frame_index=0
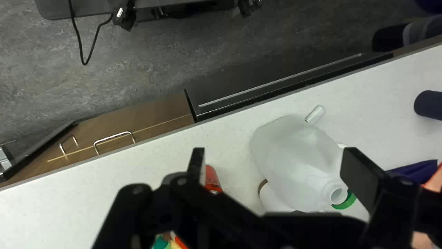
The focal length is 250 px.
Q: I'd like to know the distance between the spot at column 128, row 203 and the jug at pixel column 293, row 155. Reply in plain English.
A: Straight-line distance, the spot at column 128, row 203 to the jug at pixel column 293, row 155: 43.1 cm.
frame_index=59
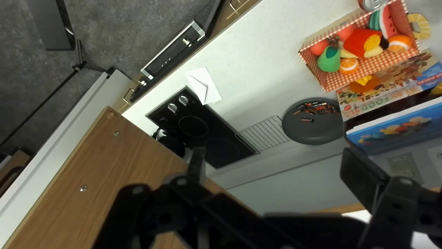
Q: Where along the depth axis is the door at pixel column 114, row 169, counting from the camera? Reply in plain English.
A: The range from the camera to the door at pixel column 114, row 169 is 38.6 cm.
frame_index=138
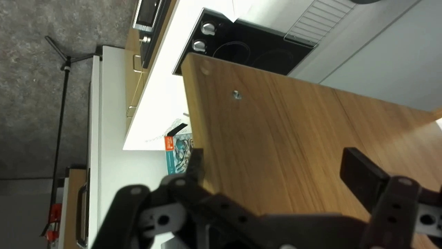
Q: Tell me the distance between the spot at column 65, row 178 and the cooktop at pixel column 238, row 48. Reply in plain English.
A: A string stretched from the spot at column 65, row 178 to the cooktop at pixel column 238, row 48 would measure 303.9 cm.
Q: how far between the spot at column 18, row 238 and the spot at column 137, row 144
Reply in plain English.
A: Between the spot at column 18, row 238 and the spot at column 137, row 144, the distance is 256.9 cm.
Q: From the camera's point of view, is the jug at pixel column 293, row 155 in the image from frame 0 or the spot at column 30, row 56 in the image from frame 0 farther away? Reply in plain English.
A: Checking the spot at column 30, row 56 in the image from frame 0 against the jug at pixel column 293, row 155 in the image from frame 0, the farther from the camera turns out to be the spot at column 30, row 56 in the image from frame 0.
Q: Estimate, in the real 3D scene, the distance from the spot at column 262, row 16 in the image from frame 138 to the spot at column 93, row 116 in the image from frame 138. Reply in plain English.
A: From the spot at column 262, row 16 in the image from frame 138 to the spot at column 93, row 116 in the image from frame 138 it is 133.6 cm.
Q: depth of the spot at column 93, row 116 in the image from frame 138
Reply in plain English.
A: The spot at column 93, row 116 in the image from frame 138 has a depth from the camera of 168.0 cm.
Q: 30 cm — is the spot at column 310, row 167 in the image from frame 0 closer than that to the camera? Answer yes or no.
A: no
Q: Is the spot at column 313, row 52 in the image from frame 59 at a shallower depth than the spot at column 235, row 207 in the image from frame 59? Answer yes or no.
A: no
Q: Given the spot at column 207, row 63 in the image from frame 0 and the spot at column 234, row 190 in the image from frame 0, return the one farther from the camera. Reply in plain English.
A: Of the spot at column 207, row 63 in the image from frame 0 and the spot at column 234, row 190 in the image from frame 0, the camera is farther from the spot at column 207, row 63 in the image from frame 0.
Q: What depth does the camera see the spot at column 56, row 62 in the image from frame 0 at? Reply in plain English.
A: From the look of it, the spot at column 56, row 62 in the image from frame 0 is 132.0 cm from the camera.
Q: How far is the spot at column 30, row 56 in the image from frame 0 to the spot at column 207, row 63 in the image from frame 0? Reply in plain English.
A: As the crow flies, the spot at column 30, row 56 in the image from frame 0 to the spot at column 207, row 63 in the image from frame 0 is 91.0 cm.
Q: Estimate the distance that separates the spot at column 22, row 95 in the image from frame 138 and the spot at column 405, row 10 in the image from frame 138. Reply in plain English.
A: Between the spot at column 22, row 95 in the image from frame 138 and the spot at column 405, row 10 in the image from frame 138, the distance is 280.8 cm.
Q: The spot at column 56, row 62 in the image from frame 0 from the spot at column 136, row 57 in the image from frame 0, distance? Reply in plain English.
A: The direct distance between the spot at column 56, row 62 in the image from frame 0 and the spot at column 136, row 57 in the image from frame 0 works out to 40.6 cm.
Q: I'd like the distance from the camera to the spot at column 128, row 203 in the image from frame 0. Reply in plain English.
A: Seen from the camera, the spot at column 128, row 203 in the image from frame 0 lies at a depth of 10.0 cm.
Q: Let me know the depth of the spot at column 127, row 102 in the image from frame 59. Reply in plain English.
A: From the look of it, the spot at column 127, row 102 in the image from frame 59 is 145.4 cm from the camera.
